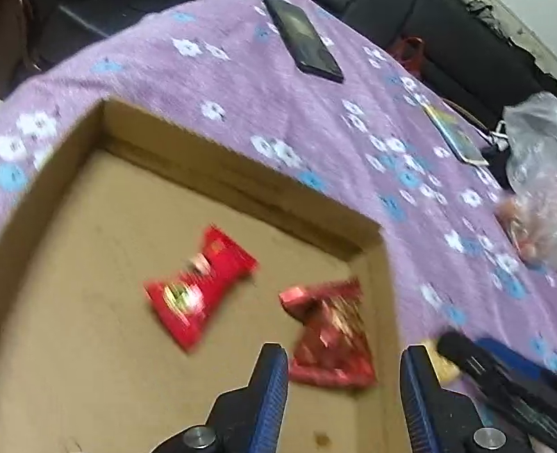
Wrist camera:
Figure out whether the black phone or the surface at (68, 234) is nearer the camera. surface at (68, 234)
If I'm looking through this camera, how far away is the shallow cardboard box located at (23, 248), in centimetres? 17.3
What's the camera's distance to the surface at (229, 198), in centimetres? 27.5
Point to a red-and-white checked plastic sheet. Not in frame.
